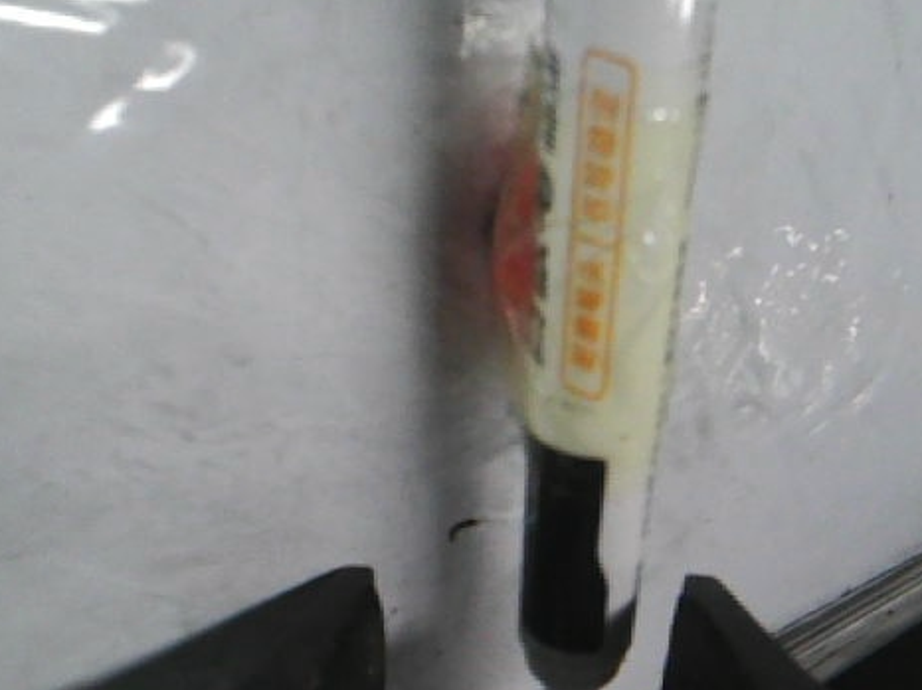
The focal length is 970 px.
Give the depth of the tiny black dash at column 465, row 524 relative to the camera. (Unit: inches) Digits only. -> 5.4
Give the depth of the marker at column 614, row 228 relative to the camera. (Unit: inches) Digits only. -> 3.4
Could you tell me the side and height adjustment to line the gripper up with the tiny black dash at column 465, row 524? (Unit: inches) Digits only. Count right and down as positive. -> [-0.3, -0.1]
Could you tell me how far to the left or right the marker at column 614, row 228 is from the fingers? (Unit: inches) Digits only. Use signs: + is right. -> 0.3
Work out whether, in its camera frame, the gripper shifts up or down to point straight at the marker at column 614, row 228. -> up
